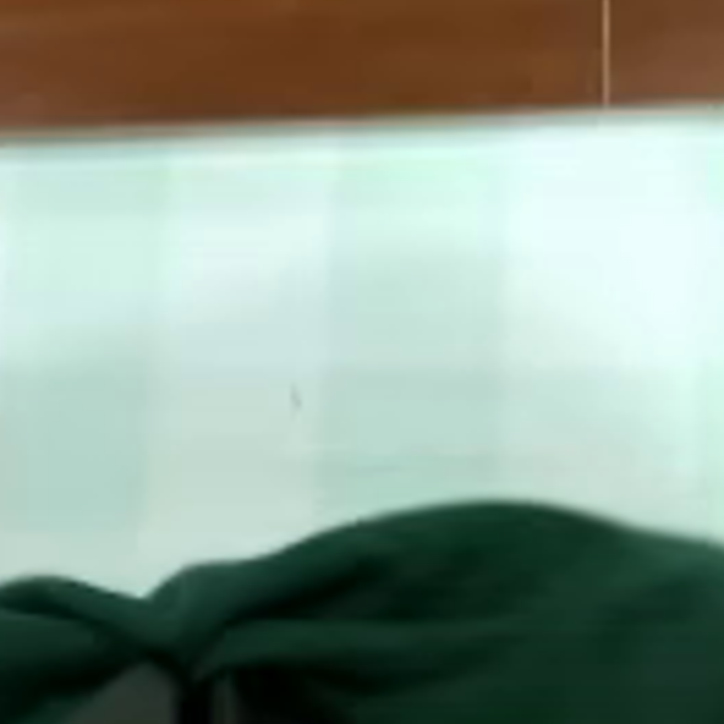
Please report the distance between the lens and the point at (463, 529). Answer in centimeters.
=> About 27.5 cm
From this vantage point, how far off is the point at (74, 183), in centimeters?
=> About 31.5 cm
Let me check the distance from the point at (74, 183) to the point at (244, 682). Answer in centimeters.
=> About 17.9 cm
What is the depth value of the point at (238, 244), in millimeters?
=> About 306 mm
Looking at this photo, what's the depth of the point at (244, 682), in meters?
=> About 0.171 m
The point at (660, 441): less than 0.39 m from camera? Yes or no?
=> Yes
